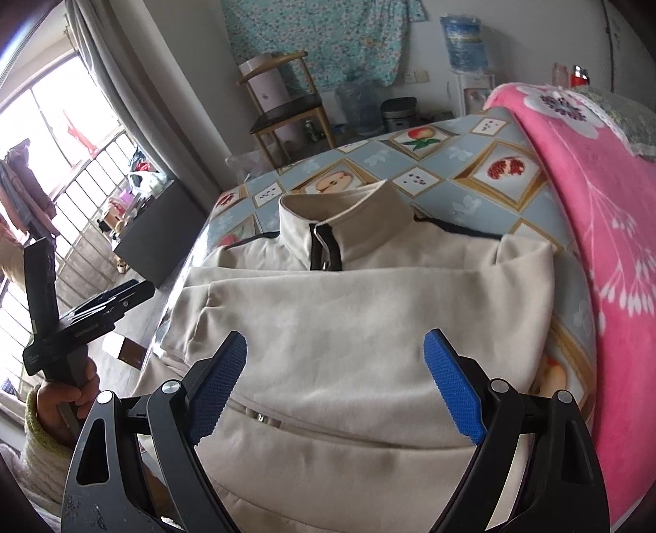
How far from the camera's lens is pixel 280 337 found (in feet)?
0.863

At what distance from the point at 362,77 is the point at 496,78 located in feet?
3.038

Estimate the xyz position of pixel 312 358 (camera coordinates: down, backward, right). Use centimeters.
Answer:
(8.9, -23.4, -1.5)

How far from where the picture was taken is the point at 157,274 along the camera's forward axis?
1.293 metres

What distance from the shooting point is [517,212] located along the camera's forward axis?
0.771ft

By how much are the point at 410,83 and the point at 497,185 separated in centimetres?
156.5

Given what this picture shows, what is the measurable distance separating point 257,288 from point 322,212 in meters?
0.131

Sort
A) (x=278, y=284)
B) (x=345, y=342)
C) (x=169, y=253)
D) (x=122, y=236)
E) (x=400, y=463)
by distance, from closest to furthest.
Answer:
(x=400, y=463) < (x=345, y=342) < (x=278, y=284) < (x=122, y=236) < (x=169, y=253)

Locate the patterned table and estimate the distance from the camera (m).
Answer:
(486, 178), 0.288 m

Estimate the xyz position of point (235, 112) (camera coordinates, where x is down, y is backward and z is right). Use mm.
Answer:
(-1142, -1539, -694)

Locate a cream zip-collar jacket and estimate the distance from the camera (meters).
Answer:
[370,327], 0.234 meters

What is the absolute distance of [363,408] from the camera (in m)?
0.188

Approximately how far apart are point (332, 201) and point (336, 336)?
0.178 meters

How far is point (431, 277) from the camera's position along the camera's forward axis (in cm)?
22.8

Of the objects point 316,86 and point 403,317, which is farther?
point 316,86

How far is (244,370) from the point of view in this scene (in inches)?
9.92

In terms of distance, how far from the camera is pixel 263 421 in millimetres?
207

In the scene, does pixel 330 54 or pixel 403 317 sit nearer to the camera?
pixel 403 317

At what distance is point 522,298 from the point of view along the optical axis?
0.174 m

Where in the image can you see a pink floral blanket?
(610, 244)
